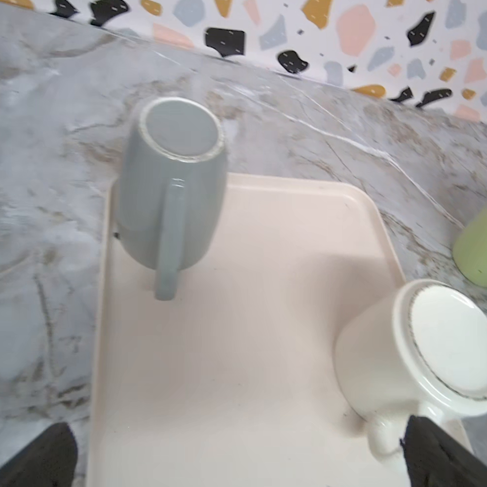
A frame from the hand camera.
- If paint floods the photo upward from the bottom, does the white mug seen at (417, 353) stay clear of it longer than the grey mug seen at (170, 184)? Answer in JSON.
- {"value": "no"}
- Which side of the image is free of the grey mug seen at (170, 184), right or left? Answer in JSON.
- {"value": "right"}
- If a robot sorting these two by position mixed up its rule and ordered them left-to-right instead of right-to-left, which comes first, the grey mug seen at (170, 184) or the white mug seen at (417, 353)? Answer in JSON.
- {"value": "the grey mug"}
